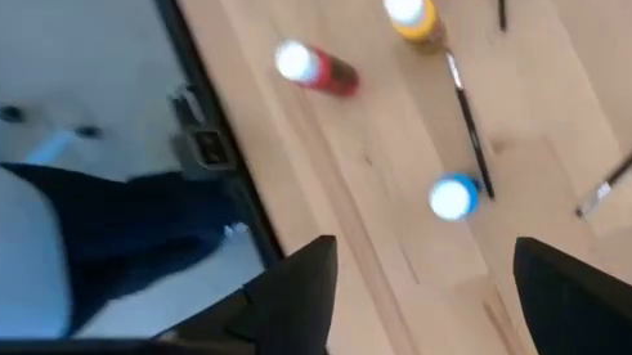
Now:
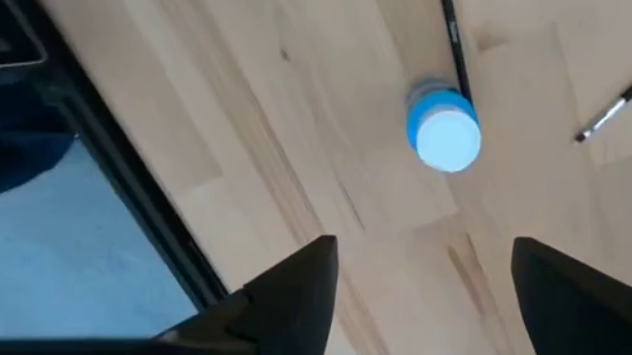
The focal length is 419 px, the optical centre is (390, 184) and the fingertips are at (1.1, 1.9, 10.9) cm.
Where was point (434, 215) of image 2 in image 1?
[471, 274]
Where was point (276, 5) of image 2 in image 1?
[362, 128]
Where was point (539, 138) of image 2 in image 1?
[548, 215]
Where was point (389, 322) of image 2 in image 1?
out of view
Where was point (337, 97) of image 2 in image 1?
[400, 187]
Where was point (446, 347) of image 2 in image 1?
out of view
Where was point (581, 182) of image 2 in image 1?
[587, 250]
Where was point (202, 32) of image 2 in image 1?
[319, 148]
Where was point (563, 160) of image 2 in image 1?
[569, 232]
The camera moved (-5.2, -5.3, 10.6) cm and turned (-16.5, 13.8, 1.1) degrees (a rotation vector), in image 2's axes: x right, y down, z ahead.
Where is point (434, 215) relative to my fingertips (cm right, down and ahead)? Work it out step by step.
Same point in image 1: (471, 274)
Lens distortion: small
Without the rotation = (471, 274) rotated by (16.5, -13.8, -1.1) degrees = (368, 150)
Parallax in x = 368 - 434 = -66 px
Pixels from centre = 368 - 390 = -22 px
Depth = (focal length * move right - pixels from centre * move ahead) / parallax = (419 * (-5.2) - (-22) * 10.6) / (-66) = (-2178.8 - (-233.2)) / (-66) = -1945.6 / (-66) = 29.5 cm
Right of the camera = (x - centre x) * depth / focal length = (434 - 390) * 29.5 / 419 = 3.1 cm
Down from the camera = (y - centre y) * depth / focal length = (215 - 184) * 29.5 / 419 = 2.2 cm
From the fingertips = (right, down, depth) - fingertips = (3.1, 2.2, 29.5) - (1.1, 1.9, 10.9) = (2.0, 0.3, 18.6) cm
If I closed now, would that point be between the fingertips? no
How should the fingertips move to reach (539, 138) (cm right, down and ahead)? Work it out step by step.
Same point in image 1: (548, 215)
Lens distortion: small
Without the rotation = (548, 215) rotated by (16.5, -13.8, -1.1) degrees = (441, 92)
Parallax in x = 441 - 539 = -98 px
Pixels from centre = 441 - 390 = 51 px
Depth = (focal length * move right - pixels from centre * move ahead) / parallax = (419 * (-5.2) - 51 * 10.6) / (-98) = (-2178.8 - 540.6) / (-98) = -2719.4 / (-98) = 27.7 cm
Right of the camera = (x - centre x) * depth / focal length = (539 - 390) * 27.7 / 419 = 9.9 cm
Down from the camera = (y - centre y) * depth / focal length = (138 - 184) * 27.7 / 419 = -3.0 cm
From the fingertips = (right, down, depth) - fingertips = (9.9, -3.0, 27.7) - (1.1, 1.9, 10.9) = (8.8, -4.9, 16.8) cm
If I closed now, would that point be between the fingertips? no
